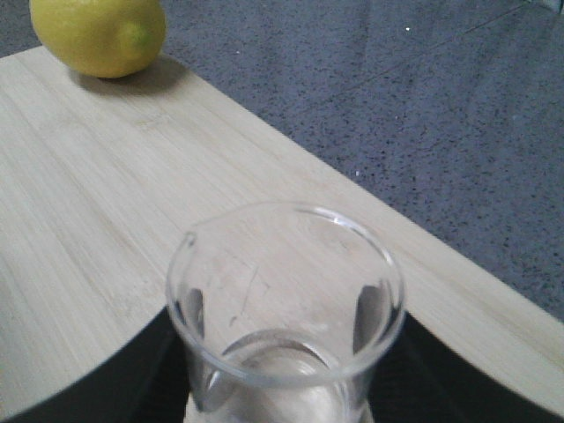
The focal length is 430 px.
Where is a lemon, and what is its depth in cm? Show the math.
Location: (104, 39)
Endpoints: (40, 38), (164, 38)
Span in pixels = 164 - 40 = 124 px
Real span ≈ 6.7 cm
Depth = focal length * real span / span in pixels = 430 * 6.7 / 124 = 23.2 cm
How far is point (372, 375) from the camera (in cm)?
10.1
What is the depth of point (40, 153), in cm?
21.7
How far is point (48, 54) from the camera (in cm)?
28.9
